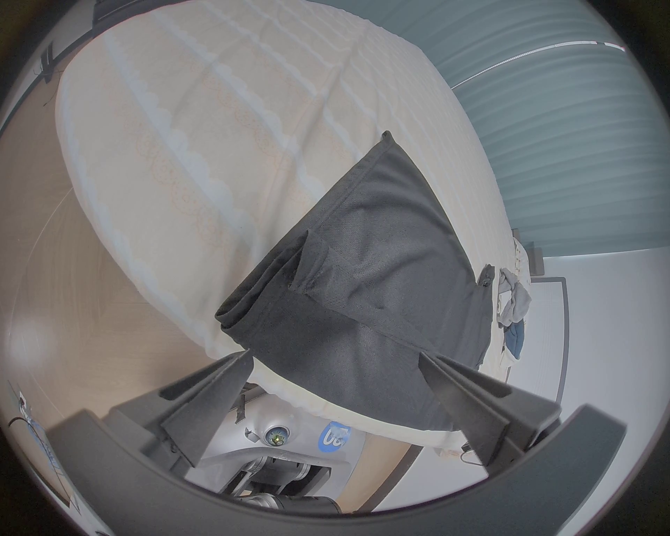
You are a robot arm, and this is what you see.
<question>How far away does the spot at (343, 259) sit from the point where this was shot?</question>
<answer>15.6cm</answer>
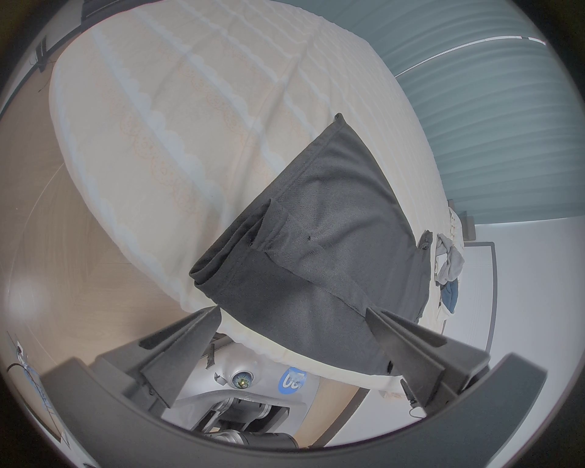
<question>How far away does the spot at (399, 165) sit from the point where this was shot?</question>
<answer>33.6cm</answer>
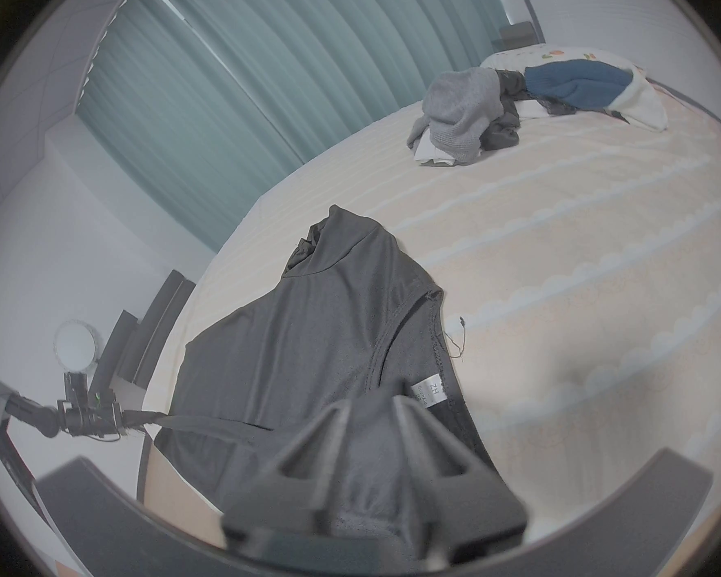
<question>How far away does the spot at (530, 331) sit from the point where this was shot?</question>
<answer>12.2cm</answer>
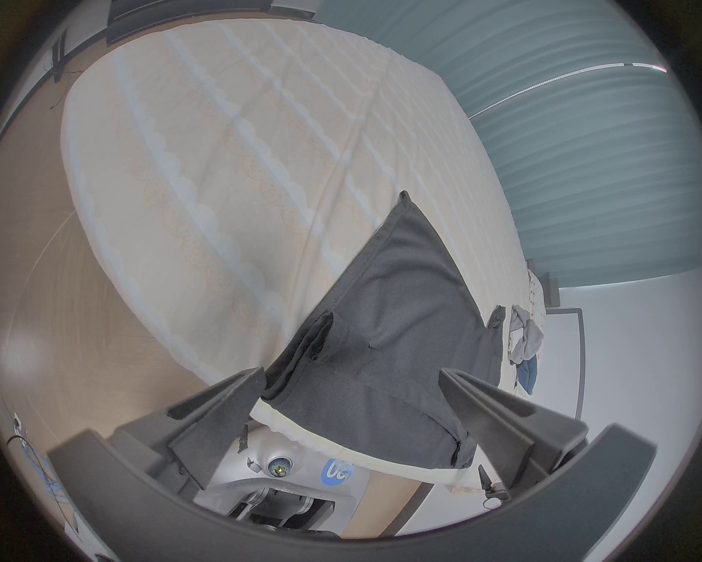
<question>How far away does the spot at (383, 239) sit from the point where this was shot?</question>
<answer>21.1cm</answer>
